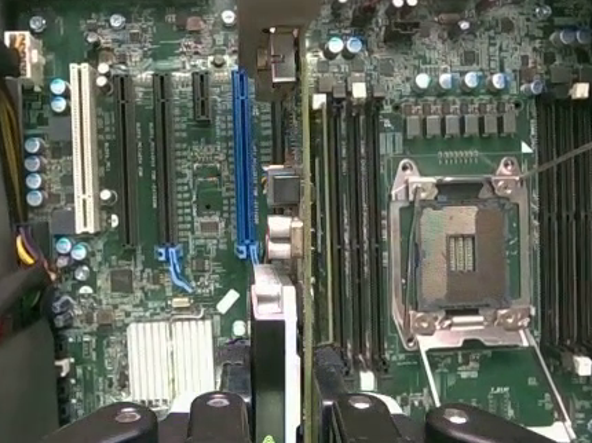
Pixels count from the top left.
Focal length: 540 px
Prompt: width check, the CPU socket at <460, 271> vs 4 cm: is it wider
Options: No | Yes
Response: Yes

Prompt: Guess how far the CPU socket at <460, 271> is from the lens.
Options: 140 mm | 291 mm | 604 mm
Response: 291 mm

